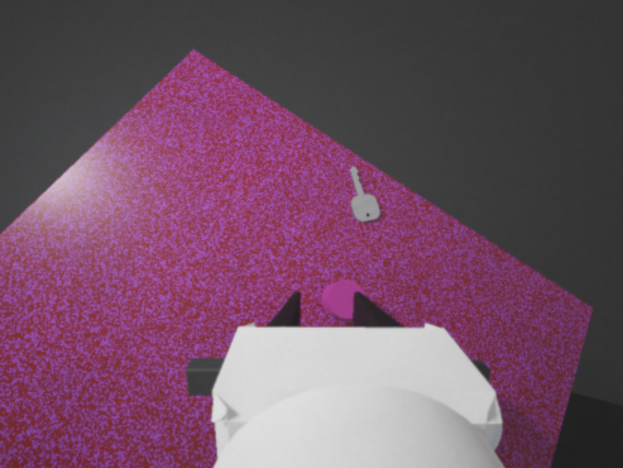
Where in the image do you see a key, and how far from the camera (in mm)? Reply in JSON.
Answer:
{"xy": [363, 201], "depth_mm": 300}

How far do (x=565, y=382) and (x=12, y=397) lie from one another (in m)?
0.472

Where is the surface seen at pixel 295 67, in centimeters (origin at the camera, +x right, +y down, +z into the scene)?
(-6.9, -67.4, 117.3)

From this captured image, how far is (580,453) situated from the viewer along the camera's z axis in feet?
1.787

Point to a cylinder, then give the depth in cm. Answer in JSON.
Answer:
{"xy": [340, 299], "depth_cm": 24.8}

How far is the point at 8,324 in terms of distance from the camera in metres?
0.227

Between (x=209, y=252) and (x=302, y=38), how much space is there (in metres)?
1.266

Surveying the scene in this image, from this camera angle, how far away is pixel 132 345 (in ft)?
0.783

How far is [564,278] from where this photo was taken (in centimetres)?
115.0

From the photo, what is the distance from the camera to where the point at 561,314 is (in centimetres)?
31.3

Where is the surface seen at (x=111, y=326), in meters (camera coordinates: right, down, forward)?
(-0.163, 0.075, 0.239)

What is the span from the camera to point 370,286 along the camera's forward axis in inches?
11.21

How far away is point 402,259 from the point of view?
11.68 inches

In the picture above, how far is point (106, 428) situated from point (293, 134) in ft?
0.976

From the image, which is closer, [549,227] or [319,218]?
[319,218]

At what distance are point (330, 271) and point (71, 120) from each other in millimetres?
1157

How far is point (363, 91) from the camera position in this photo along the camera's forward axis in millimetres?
1201
